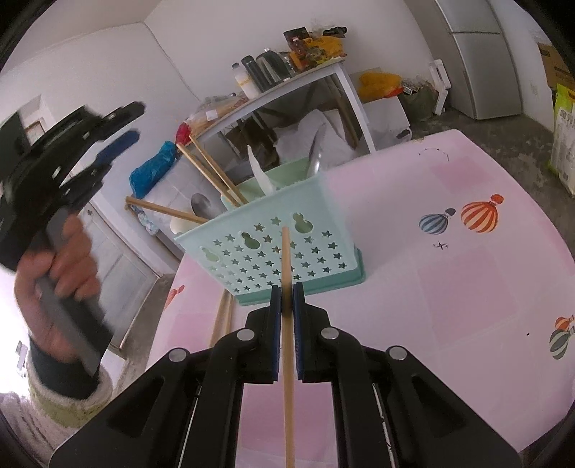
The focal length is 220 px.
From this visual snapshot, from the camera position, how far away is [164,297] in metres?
1.457

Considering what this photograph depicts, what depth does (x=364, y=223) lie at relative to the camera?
0.308 m

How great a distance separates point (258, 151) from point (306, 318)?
4.883 feet

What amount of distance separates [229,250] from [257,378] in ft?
0.584

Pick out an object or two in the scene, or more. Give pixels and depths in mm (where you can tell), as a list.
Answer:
- white spoon (261, 172)
- single wooden chopstick (288, 360): 110 mm
- mint-green utensil basket (273, 248): 223 mm
- pink table (449, 281): 179 mm

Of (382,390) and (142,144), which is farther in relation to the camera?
(142,144)

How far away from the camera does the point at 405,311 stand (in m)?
0.187

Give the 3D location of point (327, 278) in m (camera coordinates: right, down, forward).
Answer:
(0.048, 0.046, 0.242)

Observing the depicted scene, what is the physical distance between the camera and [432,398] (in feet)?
0.144

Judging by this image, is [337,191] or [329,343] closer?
[329,343]

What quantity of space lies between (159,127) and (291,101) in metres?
1.242

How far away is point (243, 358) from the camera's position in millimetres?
73

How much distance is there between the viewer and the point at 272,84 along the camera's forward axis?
35.35 inches

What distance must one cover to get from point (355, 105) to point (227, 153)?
146.8 cm

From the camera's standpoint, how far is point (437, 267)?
19.9cm

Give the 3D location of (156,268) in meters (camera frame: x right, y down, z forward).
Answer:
(-1.104, 0.258, 1.660)

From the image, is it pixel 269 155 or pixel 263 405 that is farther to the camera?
pixel 269 155

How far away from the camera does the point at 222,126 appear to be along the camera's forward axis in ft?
3.349
